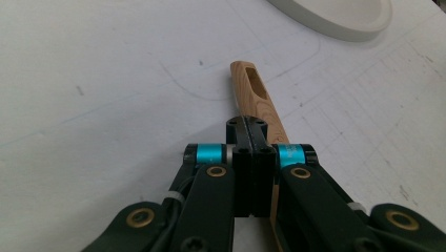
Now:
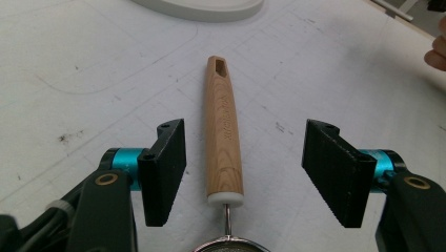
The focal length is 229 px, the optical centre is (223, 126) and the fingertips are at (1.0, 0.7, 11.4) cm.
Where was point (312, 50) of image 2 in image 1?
[432, 98]
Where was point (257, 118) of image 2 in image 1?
[381, 174]
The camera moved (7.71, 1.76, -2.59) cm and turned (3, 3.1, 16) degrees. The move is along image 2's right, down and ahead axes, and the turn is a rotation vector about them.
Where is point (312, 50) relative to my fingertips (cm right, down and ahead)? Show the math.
Match in image 1: (432, 98)
Lens distortion: small
Without the rotation = (432, 98) rotated by (-3, -3.1, -16) degrees = (395, 59)
Disparity in x = 395 − 312 = 83 px
Pixels from centre = 395 − 223 = 172 px
Depth = (focal length × move right − pixels from centre × move ahead) ÷ disparity = (229 × 7.71 − 172 × (-2.59)) ÷ 83 = (1765.59 − (-445.48)) ÷ 83 = 2211.07 ÷ 83 = 26.6 cm
Right of the camera = (x − centre x) × depth ÷ focal length = (312 − 223) × 26.6 ÷ 229 = 10.3 cm
Down from the camera = (y − centre y) × depth ÷ focal length = (50 − 126) × 26.6 ÷ 229 = -8.8 cm
Offset = (right, down, depth) − fingertips = (10.3, -8.8, 26.6) − (1.0, 0.7, 11.4) = (9.3, -9.5, 15.2) cm
Between the fingers? no
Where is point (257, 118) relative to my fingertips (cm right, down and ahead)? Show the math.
Match in image 1: (381, 174)
Lens distortion: small
Without the rotation = (381, 174) rotated by (-3, -3.1, -16) degrees = (373, 142)
Disparity in x = 373 − 257 = 116 px
Pixels from centre = 373 − 223 = 150 px
Depth = (focal length × move right − pixels from centre × move ahead) ÷ disparity = (229 × 7.71 − 150 × (-2.59)) ÷ 116 = (1765.59 − (-388.5)) ÷ 116 = 2154.09 ÷ 116 = 18.6 cm
Right of the camera = (x − centre x) × depth ÷ focal length = (257 − 223) × 18.6 ÷ 229 = 2.8 cm
Down from the camera = (y − centre y) × depth ÷ focal length = (118 − 126) × 18.6 ÷ 229 = -0.6 cm
Offset = (right, down, depth) − fingertips = (2.8, -0.6, 18.6) − (1.0, 0.7, 11.4) = (1.8, -1.3, 7.2) cm
Between the fingers? no
